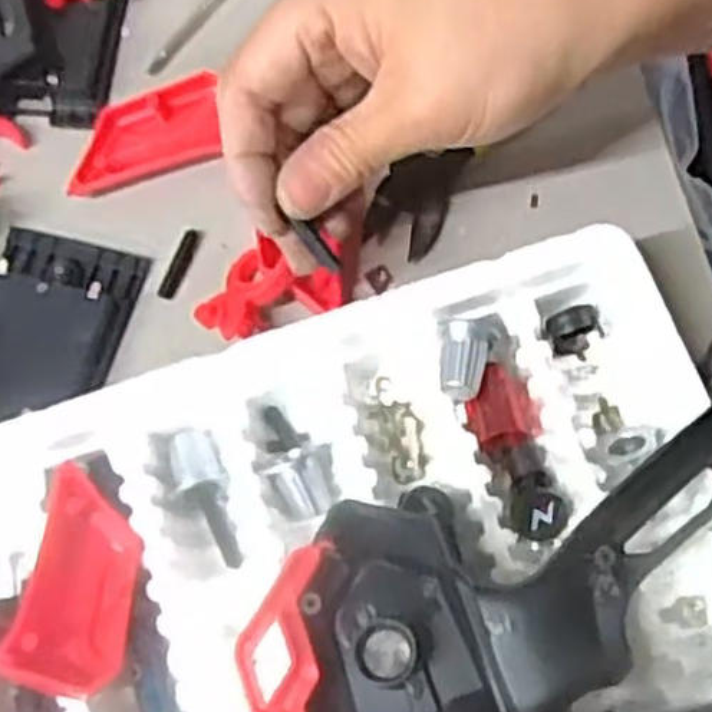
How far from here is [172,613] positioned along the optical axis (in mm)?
315

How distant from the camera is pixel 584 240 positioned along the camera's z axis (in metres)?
0.32

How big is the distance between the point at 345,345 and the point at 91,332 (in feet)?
0.30

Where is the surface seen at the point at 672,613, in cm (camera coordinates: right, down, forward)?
(10.0, 8.1, 30.8)

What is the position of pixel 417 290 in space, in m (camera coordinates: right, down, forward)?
(0.020, -0.020, 0.324)

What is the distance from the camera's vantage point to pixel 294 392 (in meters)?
0.34

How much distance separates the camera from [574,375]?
0.34 m

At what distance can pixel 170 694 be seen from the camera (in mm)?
315

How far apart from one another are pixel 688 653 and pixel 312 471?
0.13 m

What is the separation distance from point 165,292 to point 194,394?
2.25 inches

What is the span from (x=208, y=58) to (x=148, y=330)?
0.398 feet

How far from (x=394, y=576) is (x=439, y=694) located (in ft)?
0.12

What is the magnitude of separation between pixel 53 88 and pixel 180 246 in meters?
0.08

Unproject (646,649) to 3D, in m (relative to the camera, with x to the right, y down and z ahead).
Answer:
(0.086, 0.087, 0.288)

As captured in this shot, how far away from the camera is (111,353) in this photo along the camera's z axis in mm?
365

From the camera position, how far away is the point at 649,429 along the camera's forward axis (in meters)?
0.32

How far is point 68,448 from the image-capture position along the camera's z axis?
0.33 meters

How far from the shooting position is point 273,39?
0.976 feet
